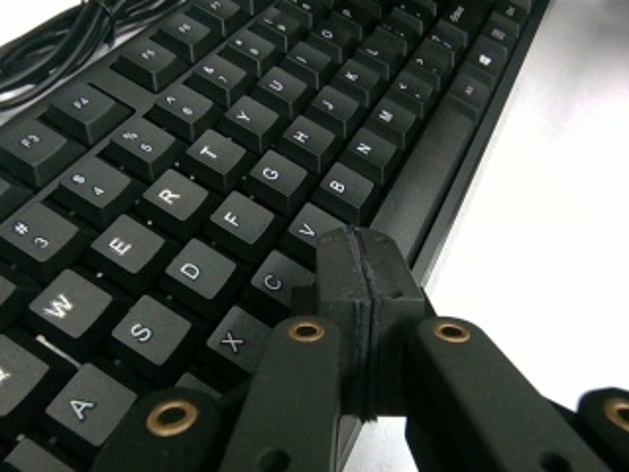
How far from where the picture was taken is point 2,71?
0.487ft

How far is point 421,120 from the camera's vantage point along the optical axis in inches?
6.31

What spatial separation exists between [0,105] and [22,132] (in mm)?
34

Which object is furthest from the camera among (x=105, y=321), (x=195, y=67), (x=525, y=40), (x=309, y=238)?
(x=525, y=40)

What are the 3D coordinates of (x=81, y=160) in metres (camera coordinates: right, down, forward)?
(-0.067, -0.022, 0.121)

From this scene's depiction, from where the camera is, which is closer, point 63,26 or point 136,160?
point 136,160

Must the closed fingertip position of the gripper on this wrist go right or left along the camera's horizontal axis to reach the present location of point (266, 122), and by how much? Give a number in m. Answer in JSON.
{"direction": "left", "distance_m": 0.025}

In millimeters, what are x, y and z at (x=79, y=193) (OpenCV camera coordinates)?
(-62, -11, 113)

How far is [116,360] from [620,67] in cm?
27.8

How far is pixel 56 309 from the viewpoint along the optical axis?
0.322ft

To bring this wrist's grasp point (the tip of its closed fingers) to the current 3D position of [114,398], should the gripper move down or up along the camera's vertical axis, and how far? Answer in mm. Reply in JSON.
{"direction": "down", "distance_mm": 28}

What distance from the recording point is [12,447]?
8.6 cm

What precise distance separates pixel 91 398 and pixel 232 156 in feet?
0.243

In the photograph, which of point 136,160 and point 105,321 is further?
point 136,160

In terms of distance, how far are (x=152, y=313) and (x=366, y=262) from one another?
0.178ft

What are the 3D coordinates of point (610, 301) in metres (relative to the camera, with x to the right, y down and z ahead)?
(0.107, 0.024, 0.153)

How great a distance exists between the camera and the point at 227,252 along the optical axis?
0.118m

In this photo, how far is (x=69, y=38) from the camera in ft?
0.501

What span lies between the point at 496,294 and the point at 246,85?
112mm

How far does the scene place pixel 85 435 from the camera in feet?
0.287

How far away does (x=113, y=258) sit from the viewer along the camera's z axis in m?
0.107

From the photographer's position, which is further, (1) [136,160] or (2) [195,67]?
(2) [195,67]

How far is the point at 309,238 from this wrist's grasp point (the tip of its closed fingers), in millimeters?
15

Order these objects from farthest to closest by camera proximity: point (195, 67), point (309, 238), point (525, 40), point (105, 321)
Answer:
point (525, 40), point (195, 67), point (309, 238), point (105, 321)

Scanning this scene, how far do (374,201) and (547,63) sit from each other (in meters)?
0.152

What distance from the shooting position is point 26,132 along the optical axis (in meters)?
0.118

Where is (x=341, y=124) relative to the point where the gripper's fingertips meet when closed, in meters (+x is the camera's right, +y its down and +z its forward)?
(-0.001, -0.046, 0.033)
